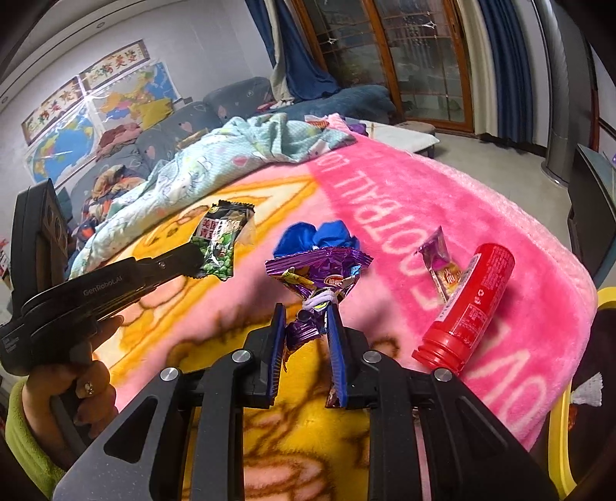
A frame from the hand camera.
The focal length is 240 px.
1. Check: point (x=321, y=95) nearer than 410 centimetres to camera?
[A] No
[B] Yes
B
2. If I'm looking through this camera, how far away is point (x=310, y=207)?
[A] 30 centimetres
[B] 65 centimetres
A
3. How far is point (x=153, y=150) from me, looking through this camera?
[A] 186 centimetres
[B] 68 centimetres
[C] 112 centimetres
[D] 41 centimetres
A
